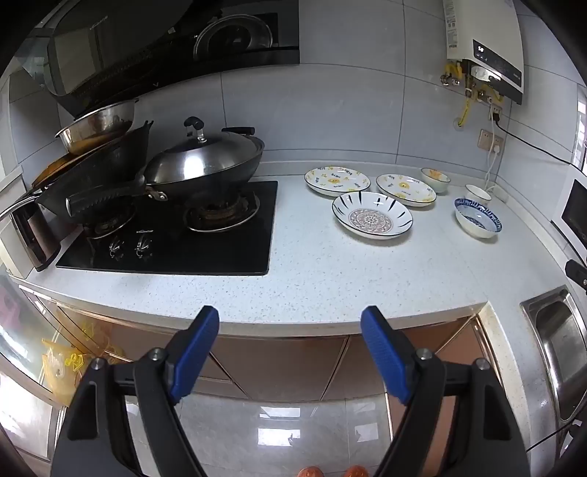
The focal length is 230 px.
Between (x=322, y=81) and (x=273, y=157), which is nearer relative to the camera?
(x=322, y=81)

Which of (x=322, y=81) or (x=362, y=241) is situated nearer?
(x=362, y=241)

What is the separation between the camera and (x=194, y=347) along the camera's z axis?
78 mm

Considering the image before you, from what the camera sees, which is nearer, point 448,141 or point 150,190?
point 150,190

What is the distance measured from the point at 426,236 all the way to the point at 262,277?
0.40m

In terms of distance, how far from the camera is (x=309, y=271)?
40.9 cm

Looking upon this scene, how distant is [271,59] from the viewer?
0.47m

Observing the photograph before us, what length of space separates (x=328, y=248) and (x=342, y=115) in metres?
0.48

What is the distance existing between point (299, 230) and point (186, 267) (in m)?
0.26

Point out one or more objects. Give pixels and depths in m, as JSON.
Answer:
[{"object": "black gas hob", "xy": [175, 235], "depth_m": 0.501}, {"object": "blue bowl", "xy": [477, 217], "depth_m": 0.523}, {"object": "mandala plate", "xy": [372, 215], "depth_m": 0.546}, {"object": "lidded wok", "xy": [205, 161], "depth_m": 0.403}]

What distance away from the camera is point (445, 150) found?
68.2cm

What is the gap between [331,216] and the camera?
551mm

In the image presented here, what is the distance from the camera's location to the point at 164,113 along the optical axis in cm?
60.5

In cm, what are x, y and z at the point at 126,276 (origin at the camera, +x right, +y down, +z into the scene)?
(-36.4, 6.7, 40.2)

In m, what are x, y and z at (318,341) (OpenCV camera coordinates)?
(0.052, 0.173, 0.386)

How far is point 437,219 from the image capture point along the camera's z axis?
0.54 metres

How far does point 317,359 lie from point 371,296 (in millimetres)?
201

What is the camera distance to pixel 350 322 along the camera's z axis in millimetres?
326
